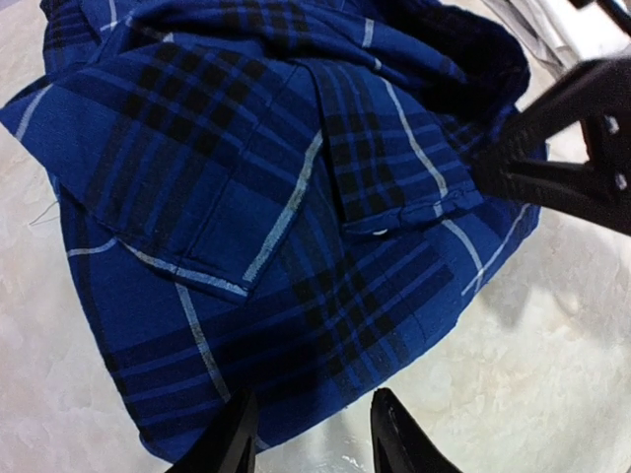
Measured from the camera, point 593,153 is 11.8 cm away.
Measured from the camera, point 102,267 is 11.3 cm away.
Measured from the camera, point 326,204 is 11.6 cm away.
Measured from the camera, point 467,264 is 13.8 cm away.
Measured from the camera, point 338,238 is 12.0 cm away.
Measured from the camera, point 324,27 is 11.7 cm away.
